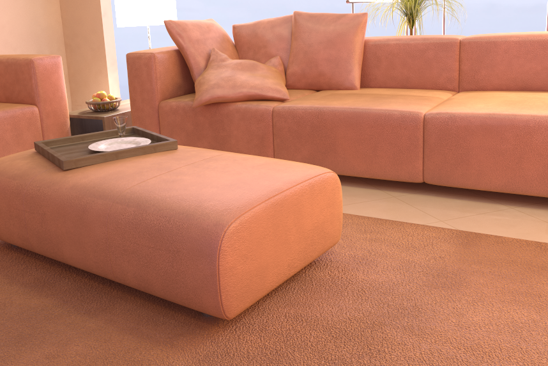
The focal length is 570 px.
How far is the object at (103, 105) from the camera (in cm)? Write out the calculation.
Opposite edges: (85, 102), (121, 101)
True size ~ 23.9 cm
Size in the image = sqrt((121 - 85)**2 + (102 - 101)**2) = 36 px
Distance = focal length * true size / size in the image = 570 * 23.9 / 36 = 378.4 cm
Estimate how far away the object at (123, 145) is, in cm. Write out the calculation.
Opposite edges: (88, 149), (149, 138)
True size ~ 23.9 cm
Size in the image = sqrt((149 - 88)**2 + (149 - 138)**2) = 62 px
Distance = focal length * true size / size in the image = 570 * 23.9 / 62 = 219.7 cm
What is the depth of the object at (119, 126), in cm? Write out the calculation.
Opposite edges: (121, 115), (121, 137)
True size ~ 9.2 cm
Size in the image = 137 - 115 = 22 px
Distance = focal length * true size / size in the image = 570 * 9.2 / 22 = 238.4 cm
